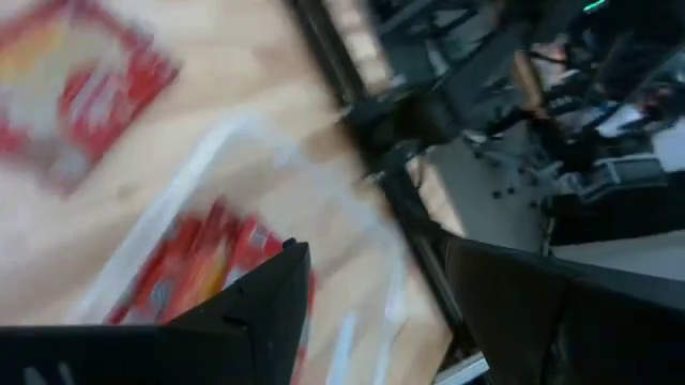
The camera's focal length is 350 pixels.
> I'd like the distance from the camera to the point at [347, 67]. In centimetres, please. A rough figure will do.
57
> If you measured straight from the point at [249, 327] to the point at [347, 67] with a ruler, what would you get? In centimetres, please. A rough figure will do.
56
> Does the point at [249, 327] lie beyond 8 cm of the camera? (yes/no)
no
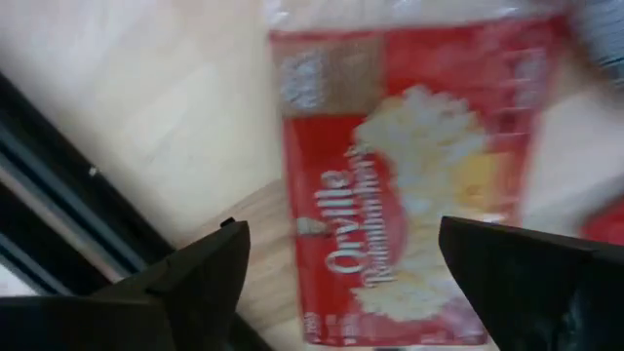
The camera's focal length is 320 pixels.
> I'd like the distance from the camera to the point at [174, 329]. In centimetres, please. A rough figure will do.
6
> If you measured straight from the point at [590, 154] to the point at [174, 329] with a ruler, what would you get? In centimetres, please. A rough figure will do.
19
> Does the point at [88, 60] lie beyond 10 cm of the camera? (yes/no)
yes
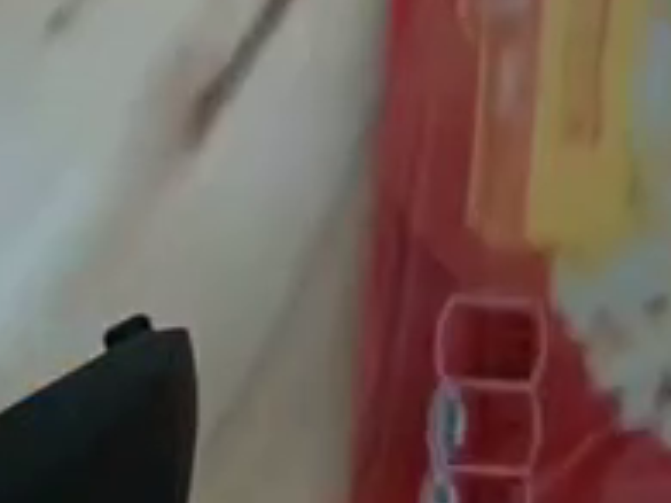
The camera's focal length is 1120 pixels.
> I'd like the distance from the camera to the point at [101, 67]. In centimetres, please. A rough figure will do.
19
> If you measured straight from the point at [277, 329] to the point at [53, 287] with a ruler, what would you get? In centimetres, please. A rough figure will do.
4
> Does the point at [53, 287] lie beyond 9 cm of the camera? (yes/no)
yes
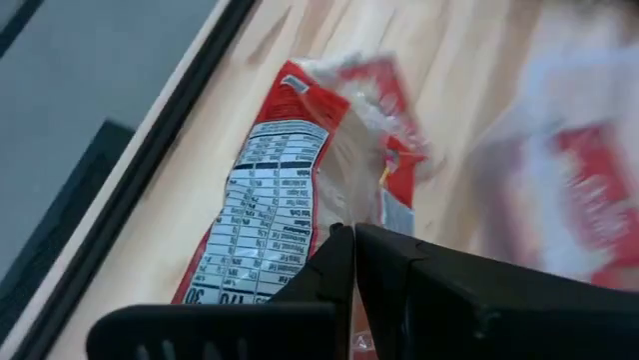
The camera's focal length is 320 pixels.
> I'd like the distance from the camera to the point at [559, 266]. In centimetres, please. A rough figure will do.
35
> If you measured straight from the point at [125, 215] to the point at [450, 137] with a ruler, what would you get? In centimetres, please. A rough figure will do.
41
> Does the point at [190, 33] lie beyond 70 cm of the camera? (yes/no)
yes
